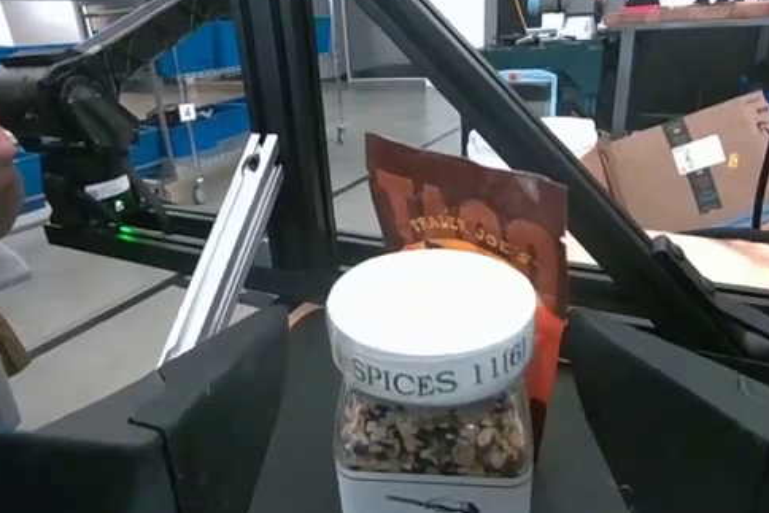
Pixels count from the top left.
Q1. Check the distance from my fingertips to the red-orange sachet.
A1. From the fingertips, the distance to the red-orange sachet comes to 56 millimetres.

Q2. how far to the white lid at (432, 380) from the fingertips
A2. The gap from the gripper tips to the white lid is around 16 millimetres.

